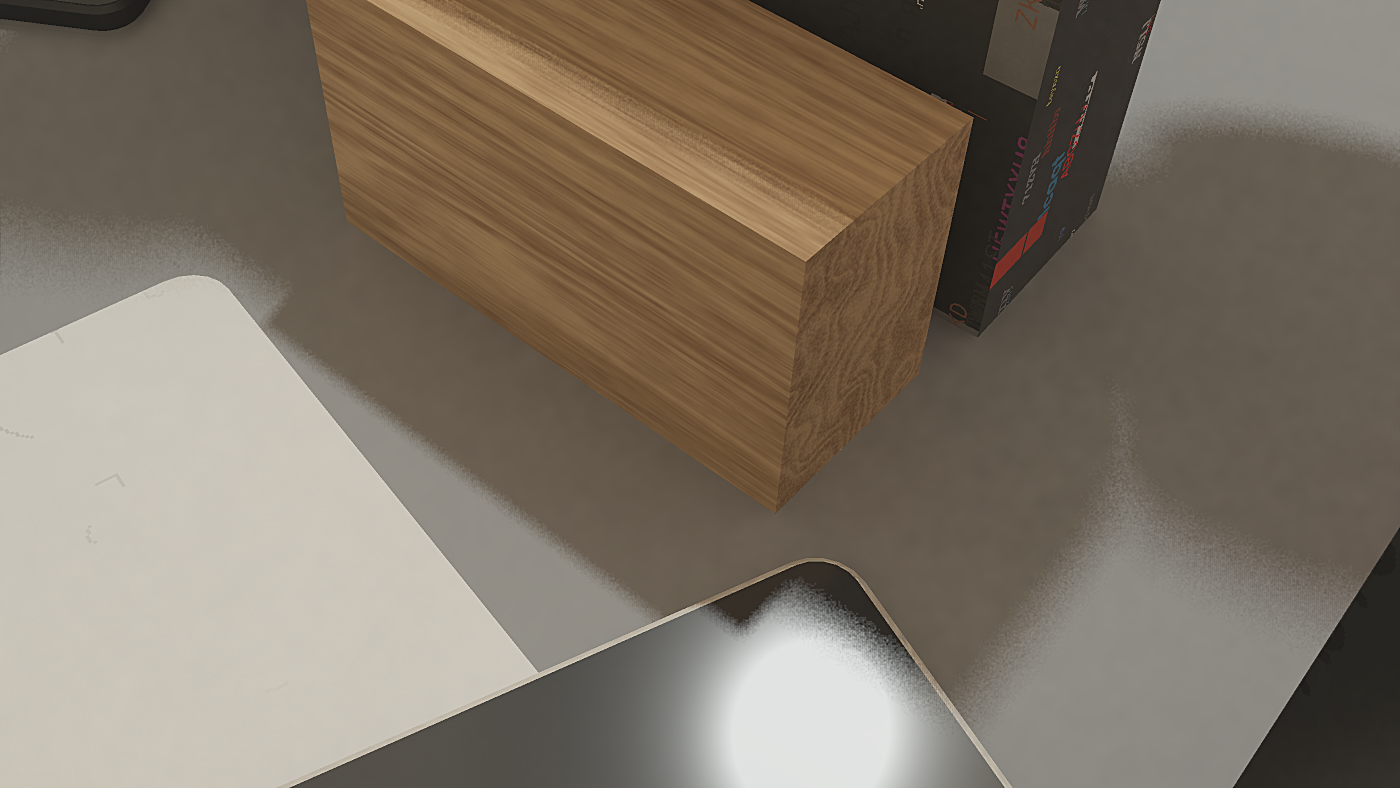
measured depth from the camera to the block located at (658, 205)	0.293 m
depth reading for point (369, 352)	0.355 m
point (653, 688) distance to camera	0.292 m
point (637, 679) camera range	0.293 m
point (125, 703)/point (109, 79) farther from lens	point (109, 79)
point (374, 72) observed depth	0.333 m
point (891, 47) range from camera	0.327 m
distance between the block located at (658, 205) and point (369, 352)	0.096 m
